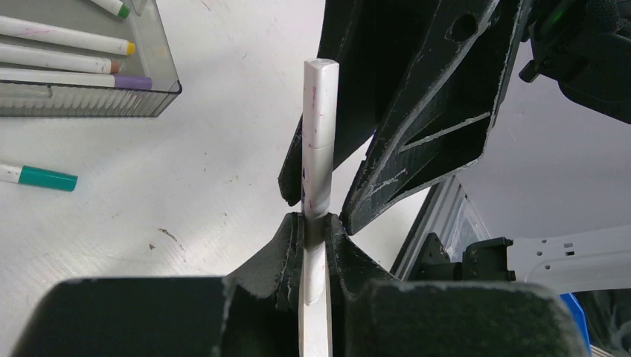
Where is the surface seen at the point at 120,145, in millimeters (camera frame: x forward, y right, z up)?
(266, -166, 30)

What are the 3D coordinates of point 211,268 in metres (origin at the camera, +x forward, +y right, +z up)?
(0.289, -0.098, -0.078)

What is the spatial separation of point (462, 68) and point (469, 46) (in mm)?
29

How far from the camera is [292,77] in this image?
440 millimetres

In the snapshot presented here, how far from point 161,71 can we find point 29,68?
8.8cm

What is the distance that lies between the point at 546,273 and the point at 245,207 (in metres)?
0.347

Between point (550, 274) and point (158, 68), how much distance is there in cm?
46.1

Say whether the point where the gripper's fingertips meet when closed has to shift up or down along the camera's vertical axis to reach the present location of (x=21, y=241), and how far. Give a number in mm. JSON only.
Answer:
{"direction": "down", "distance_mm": 20}

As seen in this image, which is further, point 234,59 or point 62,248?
point 234,59

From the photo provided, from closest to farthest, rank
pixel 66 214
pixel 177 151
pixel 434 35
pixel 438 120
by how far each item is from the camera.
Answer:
pixel 434 35
pixel 438 120
pixel 66 214
pixel 177 151

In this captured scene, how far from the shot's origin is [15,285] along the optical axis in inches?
7.89

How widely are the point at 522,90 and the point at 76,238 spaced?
0.683 meters

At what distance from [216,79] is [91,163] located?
15.6 cm

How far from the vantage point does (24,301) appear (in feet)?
0.659

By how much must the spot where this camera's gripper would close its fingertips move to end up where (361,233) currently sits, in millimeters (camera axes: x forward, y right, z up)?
(295, 58, -52)

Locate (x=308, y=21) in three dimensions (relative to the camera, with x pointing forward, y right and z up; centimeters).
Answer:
(50.2, -1.9, 25.0)

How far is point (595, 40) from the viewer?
0.556 ft

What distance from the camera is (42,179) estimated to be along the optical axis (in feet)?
0.714

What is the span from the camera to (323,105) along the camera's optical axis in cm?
11.9

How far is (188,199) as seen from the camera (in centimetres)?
29.2

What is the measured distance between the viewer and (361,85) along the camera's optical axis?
0.148m

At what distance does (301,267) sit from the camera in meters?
0.085

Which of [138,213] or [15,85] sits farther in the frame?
[138,213]

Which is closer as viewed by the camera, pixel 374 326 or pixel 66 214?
pixel 374 326

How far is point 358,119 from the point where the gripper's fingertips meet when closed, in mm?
53

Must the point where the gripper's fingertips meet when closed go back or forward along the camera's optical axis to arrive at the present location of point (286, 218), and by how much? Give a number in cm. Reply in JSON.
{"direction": "back", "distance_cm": 1.9}

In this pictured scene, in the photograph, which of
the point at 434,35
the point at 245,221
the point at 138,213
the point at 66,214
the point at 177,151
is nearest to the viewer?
the point at 434,35
